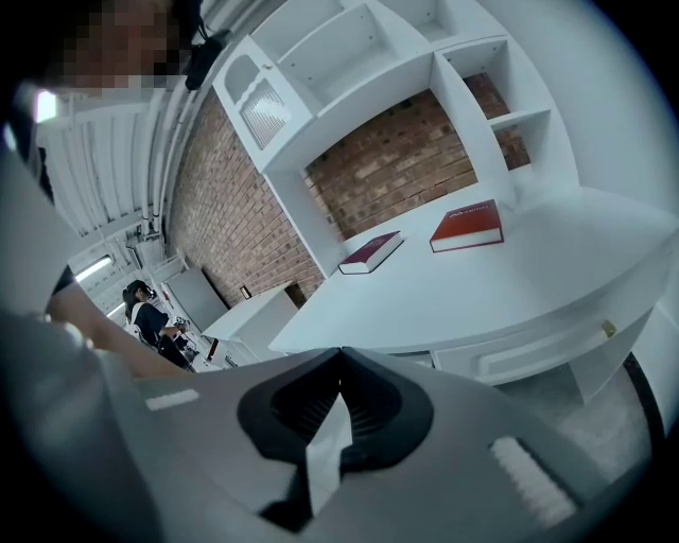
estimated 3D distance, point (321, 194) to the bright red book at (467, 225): 70.0cm
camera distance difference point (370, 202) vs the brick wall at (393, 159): 13.2cm
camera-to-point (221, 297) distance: 200.9cm
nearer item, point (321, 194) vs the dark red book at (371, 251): The dark red book at (371, 251)
